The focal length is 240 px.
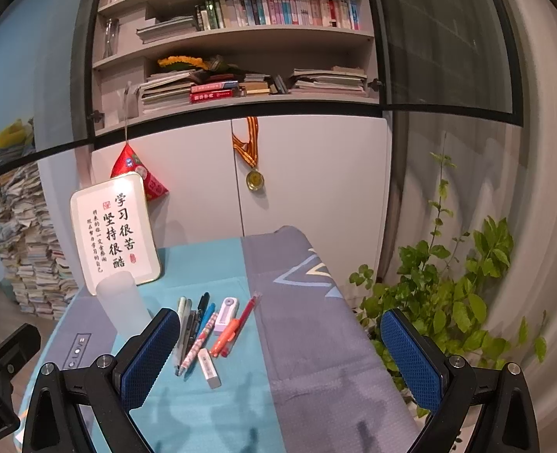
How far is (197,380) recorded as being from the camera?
254 millimetres

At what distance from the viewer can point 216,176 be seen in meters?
0.731

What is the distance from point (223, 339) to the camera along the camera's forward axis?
1.010ft

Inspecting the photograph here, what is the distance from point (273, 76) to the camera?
82.1cm

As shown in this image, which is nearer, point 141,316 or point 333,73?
point 141,316

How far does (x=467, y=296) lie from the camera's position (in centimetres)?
42.1

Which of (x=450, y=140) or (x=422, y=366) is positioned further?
(x=450, y=140)

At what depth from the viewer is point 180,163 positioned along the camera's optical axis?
0.695 meters

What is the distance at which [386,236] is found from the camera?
0.916 m

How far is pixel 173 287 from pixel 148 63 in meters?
0.803

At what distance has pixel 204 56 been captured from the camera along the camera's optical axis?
0.761 meters

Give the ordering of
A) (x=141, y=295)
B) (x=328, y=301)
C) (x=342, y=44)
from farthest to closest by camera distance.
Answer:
(x=342, y=44) → (x=141, y=295) → (x=328, y=301)

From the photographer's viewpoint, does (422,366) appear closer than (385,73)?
Yes

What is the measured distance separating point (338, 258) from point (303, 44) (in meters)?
0.874

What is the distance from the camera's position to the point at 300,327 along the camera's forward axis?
0.339 metres

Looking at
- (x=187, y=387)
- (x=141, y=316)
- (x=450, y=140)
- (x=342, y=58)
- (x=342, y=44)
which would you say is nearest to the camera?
(x=187, y=387)

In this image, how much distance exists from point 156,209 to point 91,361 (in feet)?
1.880

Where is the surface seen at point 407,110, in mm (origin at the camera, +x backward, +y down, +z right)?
(-596, -361, 392)

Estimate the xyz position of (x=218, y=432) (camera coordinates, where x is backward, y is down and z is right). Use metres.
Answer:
(-0.187, 0.227, -0.069)

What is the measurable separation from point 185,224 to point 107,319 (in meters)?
0.469

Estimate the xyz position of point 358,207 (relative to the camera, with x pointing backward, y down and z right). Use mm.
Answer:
(-839, -70, 292)

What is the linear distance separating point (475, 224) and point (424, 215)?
0.255 metres

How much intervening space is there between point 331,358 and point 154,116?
2.613 ft
